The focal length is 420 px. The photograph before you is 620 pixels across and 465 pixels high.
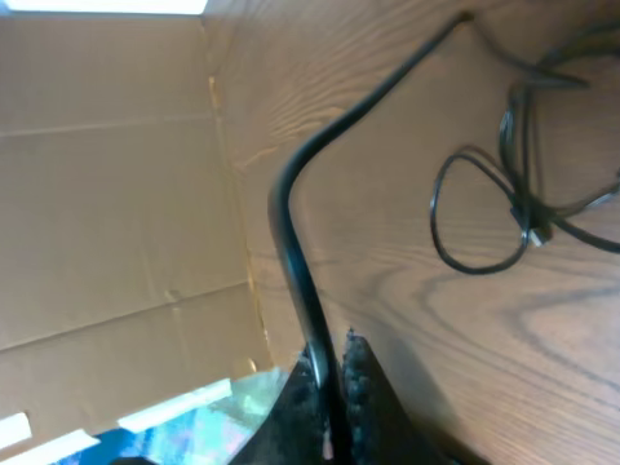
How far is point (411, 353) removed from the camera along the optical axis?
18.25 inches

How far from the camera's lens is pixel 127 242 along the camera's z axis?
859 mm

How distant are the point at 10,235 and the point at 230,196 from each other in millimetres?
414

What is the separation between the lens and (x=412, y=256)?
16.74 inches

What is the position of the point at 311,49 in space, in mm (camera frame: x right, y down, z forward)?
(3, -229, 523)

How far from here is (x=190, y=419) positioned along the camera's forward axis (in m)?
0.910

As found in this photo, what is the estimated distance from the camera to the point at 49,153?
806mm

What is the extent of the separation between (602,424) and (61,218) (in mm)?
874

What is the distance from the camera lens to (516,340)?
32.9 centimetres

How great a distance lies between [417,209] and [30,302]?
0.748m

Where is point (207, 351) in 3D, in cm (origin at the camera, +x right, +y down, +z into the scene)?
(-22.2, 26.0, 92.3)

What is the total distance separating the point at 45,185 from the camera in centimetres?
80.4

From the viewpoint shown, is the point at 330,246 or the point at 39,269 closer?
the point at 330,246

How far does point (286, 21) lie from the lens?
567mm

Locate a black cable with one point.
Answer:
(283, 218)

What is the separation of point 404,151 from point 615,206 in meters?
0.196

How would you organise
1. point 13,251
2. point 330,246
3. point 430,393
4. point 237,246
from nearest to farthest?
point 430,393 < point 330,246 < point 13,251 < point 237,246

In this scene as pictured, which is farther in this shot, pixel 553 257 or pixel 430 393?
pixel 430 393
